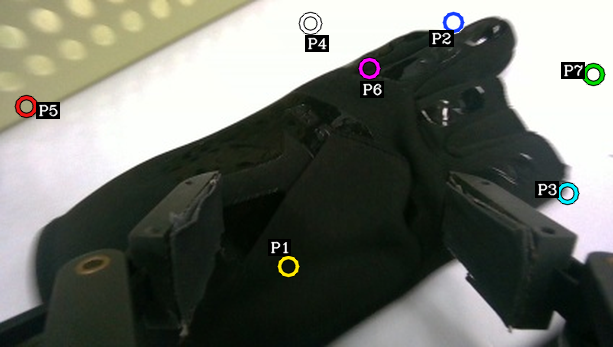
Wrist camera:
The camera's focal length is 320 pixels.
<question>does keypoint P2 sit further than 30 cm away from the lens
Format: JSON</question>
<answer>{"value": false}</answer>
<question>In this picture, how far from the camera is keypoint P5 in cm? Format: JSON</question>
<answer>{"value_cm": 15.1}</answer>
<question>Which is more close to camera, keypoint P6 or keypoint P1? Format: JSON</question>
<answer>{"value": "keypoint P1"}</answer>
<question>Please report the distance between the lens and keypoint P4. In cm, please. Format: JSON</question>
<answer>{"value_cm": 17.6}</answer>
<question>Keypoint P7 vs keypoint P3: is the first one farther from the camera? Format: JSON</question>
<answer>{"value": true}</answer>
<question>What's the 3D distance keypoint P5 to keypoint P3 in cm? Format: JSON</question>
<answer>{"value_cm": 24.2}</answer>
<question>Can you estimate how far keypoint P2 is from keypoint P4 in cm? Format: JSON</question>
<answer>{"value_cm": 7.9}</answer>
